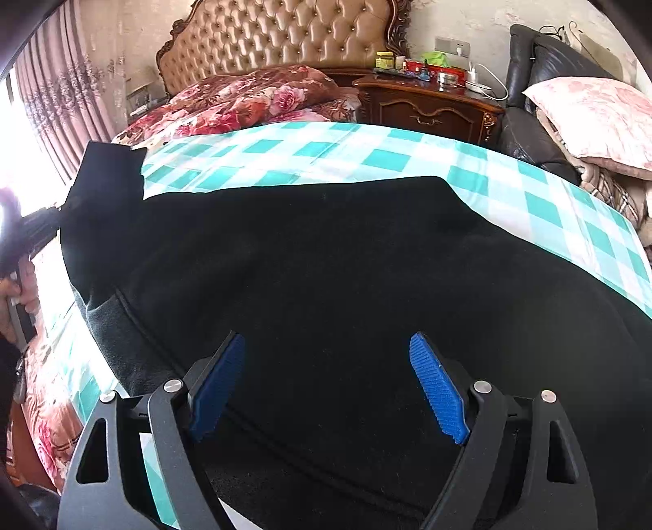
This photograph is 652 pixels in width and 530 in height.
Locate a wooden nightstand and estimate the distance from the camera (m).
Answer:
[428, 106], 0.729 m

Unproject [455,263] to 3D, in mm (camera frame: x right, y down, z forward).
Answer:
(96, -6, 172)

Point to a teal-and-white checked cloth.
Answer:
[346,150]

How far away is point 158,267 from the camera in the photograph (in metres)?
0.215

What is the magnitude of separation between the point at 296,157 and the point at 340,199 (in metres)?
0.174

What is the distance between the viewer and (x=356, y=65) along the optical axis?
96.5cm

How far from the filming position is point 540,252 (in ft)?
0.503

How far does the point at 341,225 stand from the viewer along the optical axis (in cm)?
21.3

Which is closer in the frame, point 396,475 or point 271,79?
point 396,475

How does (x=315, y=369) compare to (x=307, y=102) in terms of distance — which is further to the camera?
(x=307, y=102)

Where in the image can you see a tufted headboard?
[285,32]

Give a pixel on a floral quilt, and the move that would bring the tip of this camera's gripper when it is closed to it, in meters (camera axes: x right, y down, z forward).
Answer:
[244, 102], offset (-0.302, -0.646, 0.594)

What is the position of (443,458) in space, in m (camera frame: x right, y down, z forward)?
(0.063, 0.102, 0.098)

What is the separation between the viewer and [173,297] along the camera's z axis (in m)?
0.193

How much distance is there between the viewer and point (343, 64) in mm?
989

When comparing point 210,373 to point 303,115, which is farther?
point 303,115

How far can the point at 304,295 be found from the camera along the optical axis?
18.1 centimetres

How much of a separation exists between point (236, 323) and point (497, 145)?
3.075 feet

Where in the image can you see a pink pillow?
(590, 118)

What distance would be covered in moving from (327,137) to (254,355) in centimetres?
36.9

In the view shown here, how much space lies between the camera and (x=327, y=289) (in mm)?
181

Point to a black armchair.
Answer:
(529, 135)

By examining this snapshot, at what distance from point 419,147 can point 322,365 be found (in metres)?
0.345
